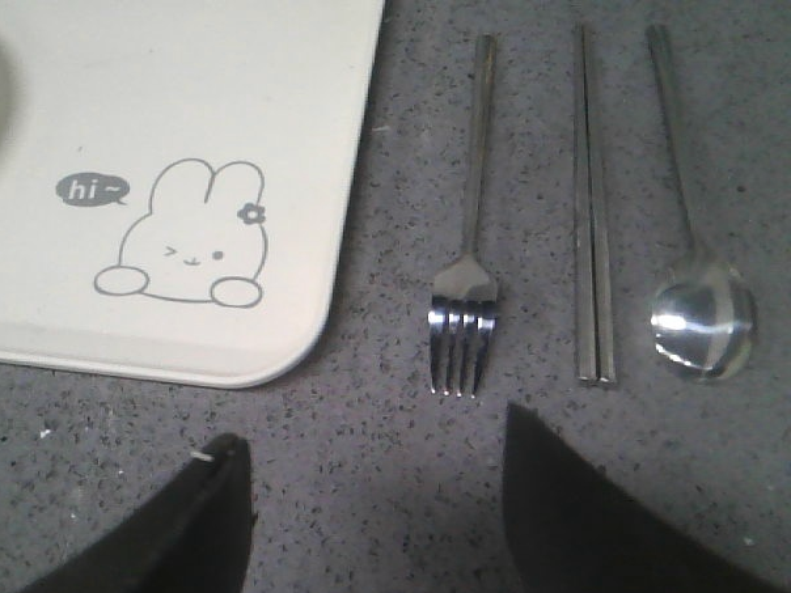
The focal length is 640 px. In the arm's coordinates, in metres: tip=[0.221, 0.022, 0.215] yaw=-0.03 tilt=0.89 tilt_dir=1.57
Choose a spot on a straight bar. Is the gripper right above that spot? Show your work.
Straight bar: pixel (600, 249)
Spot straight below the gripper: (395, 565)
Offset right in the image ≈ 0.085 m
Offset up in the image ≈ 0.114 m
Image right, in the arm's axes = (cos(yaw), sin(yaw)) = (cos(-0.03), sin(-0.03)) = (1.000, -0.030)
Image up, in the arm's axes = (-sin(yaw), cos(yaw)) = (0.030, 1.000)
Move = offset right × image right + offset up × image up = 0.085 × (1.000, -0.030) + 0.114 × (0.030, 1.000) = (0.088, 0.111) m
Target = tip + move = (0.221, 0.022) + (0.088, 0.111) = (0.309, 0.133) m
Distance to move = √(0.088² + 0.111²) = 0.142 m
Lined up (within 0.02 m)? 0.142 ≥ 0.02, so no
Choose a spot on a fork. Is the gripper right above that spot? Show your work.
Fork: pixel (465, 314)
Spot straight below the gripper: (395, 565)
Offset right in the image ≈ 0.029 m
Offset up in the image ≈ 0.083 m
Image right, in the arm's axes = (cos(yaw), sin(yaw)) = (cos(-0.03), sin(-0.03)) = (1.000, -0.030)
Image up, in the arm's axes = (-sin(yaw), cos(yaw)) = (0.030, 1.000)
Move = offset right × image right + offset up × image up = 0.029 × (1.000, -0.030) + 0.083 × (0.030, 1.000) = (0.031, 0.082) m
Target = tip + move = (0.221, 0.022) + (0.031, 0.082) = (0.252, 0.104) m
Distance to move = √(0.031² + 0.082²) = 0.088 m
Lined up (within 0.02 m)? 0.088 ≥ 0.02, so no
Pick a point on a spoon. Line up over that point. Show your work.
Spoon: pixel (701, 322)
Spot straight below the gripper: (395, 565)
Offset right in the image ≈ 0.116 m
Offset up in the image ≈ 0.081 m
Image right, in the arm's axes = (cos(yaw), sin(yaw)) = (cos(-0.03), sin(-0.03)) = (1.000, -0.030)
Image up, in the arm's axes = (-sin(yaw), cos(yaw)) = (0.030, 1.000)
Move = offset right × image right + offset up × image up = 0.116 × (1.000, -0.030) + 0.081 × (0.030, 1.000) = (0.118, 0.078) m
Target = tip + move = (0.221, 0.022) + (0.118, 0.078) = (0.339, 0.100) m
Distance to move = √(0.118² + 0.078²) = 0.141 m
Lined up before moving (within 0.02 m)? 0.141 ≥ 0.02, so no
